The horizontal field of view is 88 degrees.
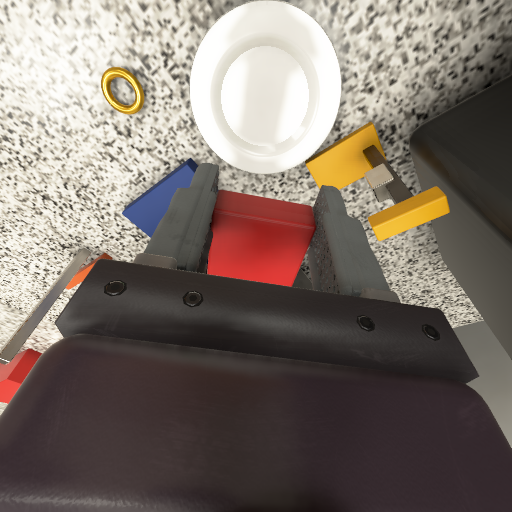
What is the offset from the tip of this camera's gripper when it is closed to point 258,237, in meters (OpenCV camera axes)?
(-0.004, 0.024, -0.008)

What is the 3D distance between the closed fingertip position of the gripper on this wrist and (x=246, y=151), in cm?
21.5

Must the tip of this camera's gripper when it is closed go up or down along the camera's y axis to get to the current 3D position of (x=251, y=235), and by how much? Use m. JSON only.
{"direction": "down", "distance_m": 0.022}

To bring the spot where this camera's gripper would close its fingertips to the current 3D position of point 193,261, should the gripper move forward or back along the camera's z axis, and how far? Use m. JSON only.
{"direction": "back", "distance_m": 0.064}

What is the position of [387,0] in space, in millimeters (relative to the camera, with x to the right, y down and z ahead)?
(124, -241, 248)

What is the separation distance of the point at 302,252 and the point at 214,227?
0.051 metres

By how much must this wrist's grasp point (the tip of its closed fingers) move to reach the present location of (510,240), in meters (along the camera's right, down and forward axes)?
(0.172, 0.023, 0.035)

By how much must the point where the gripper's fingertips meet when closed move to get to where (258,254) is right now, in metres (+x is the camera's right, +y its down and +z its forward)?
(-0.004, 0.033, 0.001)

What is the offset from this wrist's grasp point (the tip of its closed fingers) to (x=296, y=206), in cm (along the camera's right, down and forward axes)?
(1.7, 0.6, -0.3)

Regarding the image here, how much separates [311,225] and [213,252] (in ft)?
0.186

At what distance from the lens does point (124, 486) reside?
0.037m

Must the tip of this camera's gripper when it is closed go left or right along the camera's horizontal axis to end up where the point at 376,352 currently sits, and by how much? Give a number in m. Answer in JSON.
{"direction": "right", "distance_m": 0.022}

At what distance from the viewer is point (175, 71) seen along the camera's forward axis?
29.3 cm

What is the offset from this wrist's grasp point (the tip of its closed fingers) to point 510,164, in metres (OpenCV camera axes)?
(0.194, -0.038, 0.057)

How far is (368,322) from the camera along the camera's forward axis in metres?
0.066

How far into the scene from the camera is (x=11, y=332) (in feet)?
2.313

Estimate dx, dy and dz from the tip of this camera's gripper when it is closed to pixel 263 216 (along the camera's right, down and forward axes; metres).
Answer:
(-0.002, 0.013, -0.015)

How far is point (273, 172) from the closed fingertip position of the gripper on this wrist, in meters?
0.220

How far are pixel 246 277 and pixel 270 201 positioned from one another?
0.049 metres

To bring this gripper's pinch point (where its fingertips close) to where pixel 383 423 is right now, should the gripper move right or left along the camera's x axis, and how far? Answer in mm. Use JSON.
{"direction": "right", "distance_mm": 18}
